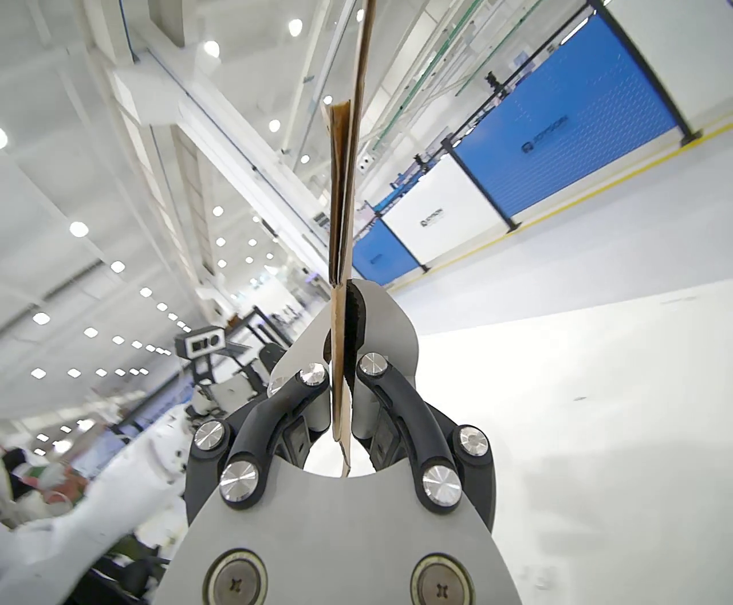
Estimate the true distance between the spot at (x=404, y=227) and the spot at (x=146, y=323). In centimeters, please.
550.3 centimeters.
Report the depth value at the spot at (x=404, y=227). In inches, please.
146.3 inches.
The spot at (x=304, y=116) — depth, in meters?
4.410 meters.
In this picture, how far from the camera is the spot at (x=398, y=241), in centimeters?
392.1 centimeters.
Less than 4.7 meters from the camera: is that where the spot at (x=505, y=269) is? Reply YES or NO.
YES.
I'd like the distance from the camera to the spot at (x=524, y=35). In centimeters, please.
323.1 centimeters.
